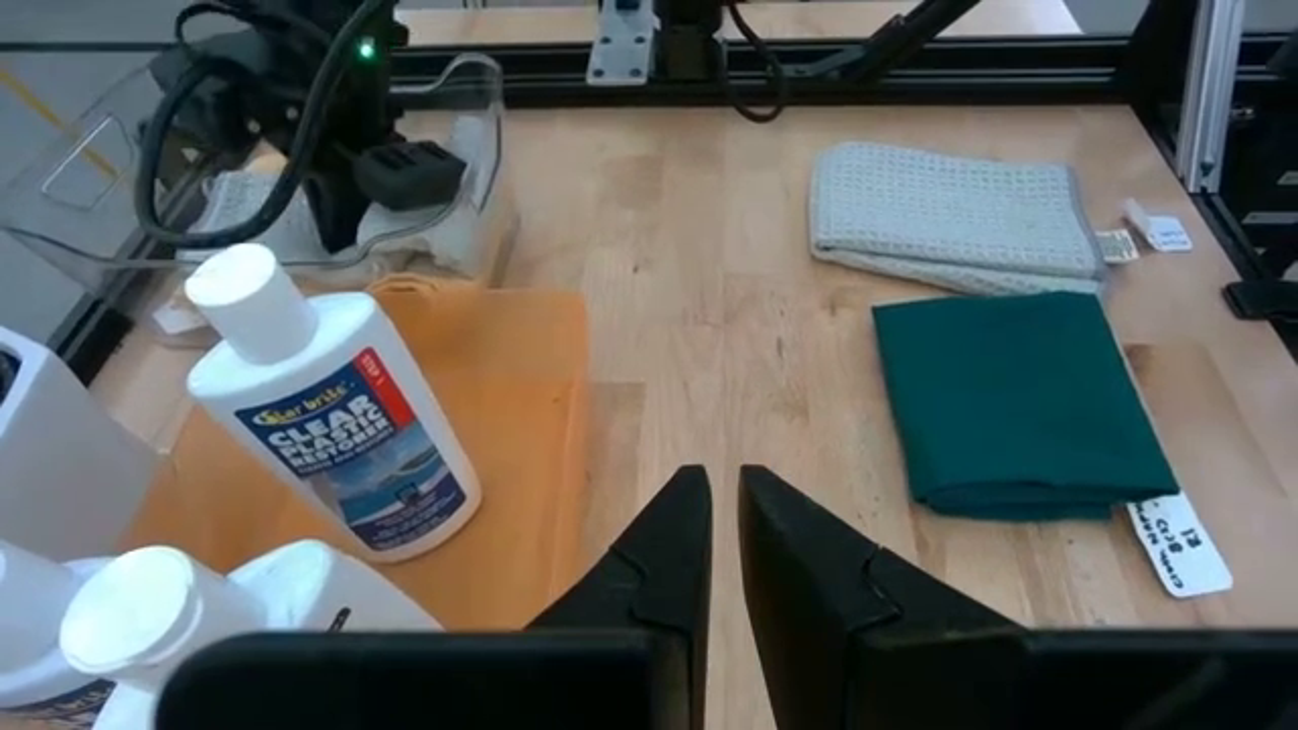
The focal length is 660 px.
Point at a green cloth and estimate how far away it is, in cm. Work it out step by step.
Location: (1029, 443)
Edge pixels: (897, 425), (1137, 393)
Span in pixels = sqrt((1137 - 897)**2 + (425 - 393)**2) = 242 px
Real span ~ 11.6 cm
Distance = focal length * real span / span in pixels = 660 * 11.6 / 242 = 31.6 cm
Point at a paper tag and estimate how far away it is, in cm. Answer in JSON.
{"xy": [1183, 554], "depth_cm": 30.4}
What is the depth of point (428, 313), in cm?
35.0
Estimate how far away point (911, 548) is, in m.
0.317
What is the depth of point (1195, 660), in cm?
3.4
